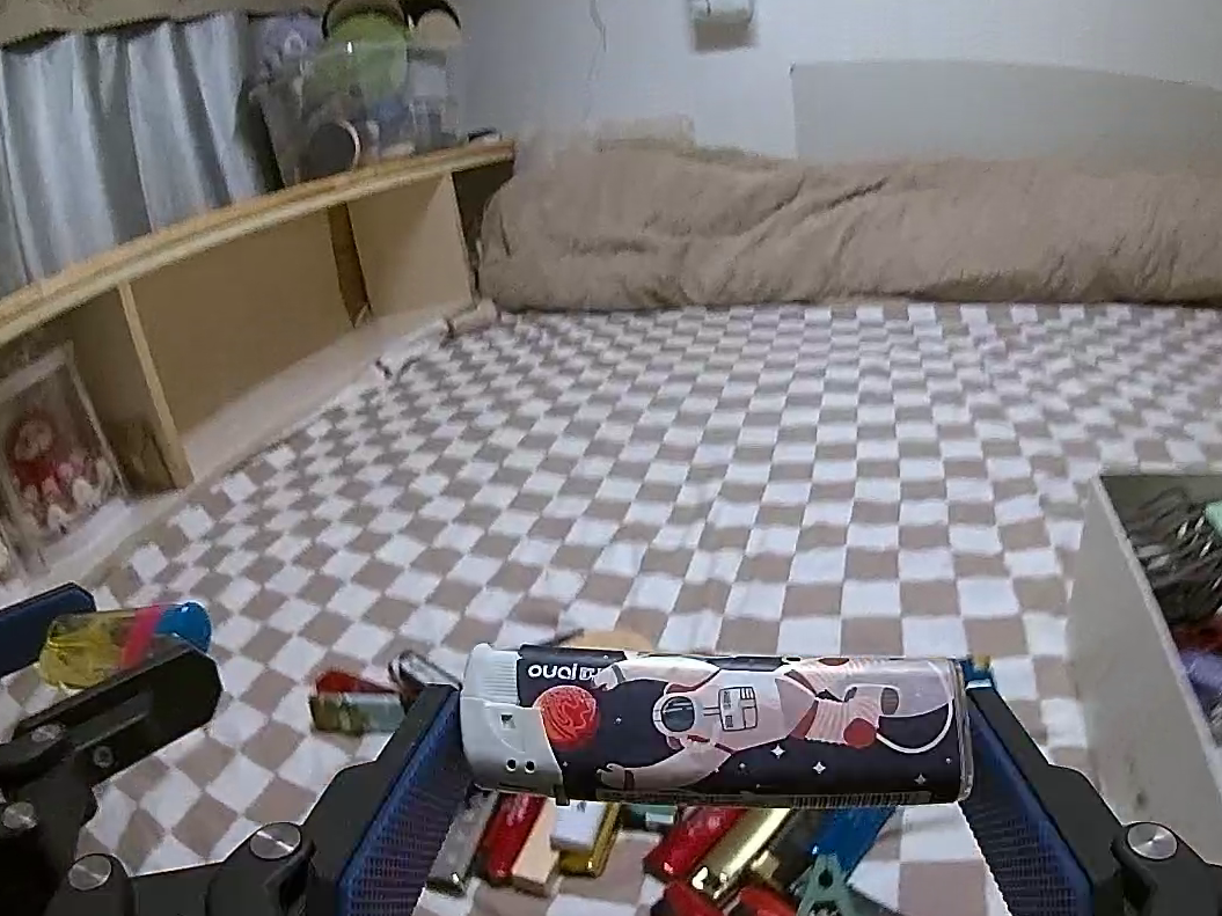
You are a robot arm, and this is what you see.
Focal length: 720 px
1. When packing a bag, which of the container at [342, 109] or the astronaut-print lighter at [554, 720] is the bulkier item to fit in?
The container
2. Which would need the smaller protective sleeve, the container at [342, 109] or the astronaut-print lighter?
The astronaut-print lighter
